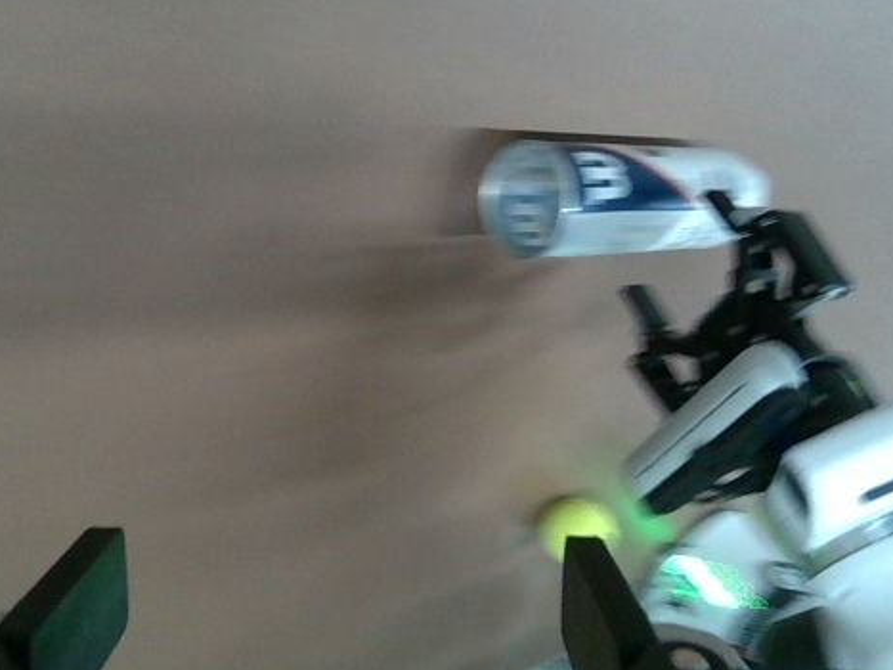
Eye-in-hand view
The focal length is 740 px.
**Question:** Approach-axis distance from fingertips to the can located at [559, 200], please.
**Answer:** 11.1 inches

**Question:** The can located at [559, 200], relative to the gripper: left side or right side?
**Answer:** Right

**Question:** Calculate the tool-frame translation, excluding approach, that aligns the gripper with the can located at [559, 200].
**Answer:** Right 4.2 inches, up 3.7 inches

